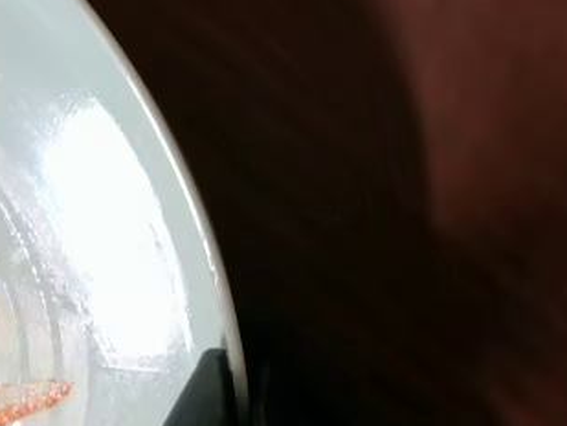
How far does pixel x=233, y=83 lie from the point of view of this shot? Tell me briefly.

The distance between the lens and pixel x=233, y=83 is 11.6 cm.

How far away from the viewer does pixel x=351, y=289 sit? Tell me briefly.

Looking through the camera, pixel x=351, y=289 is about 11.6 cm away.

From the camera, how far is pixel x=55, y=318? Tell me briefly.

Pixel x=55, y=318 has a depth from the camera of 10.9 cm.

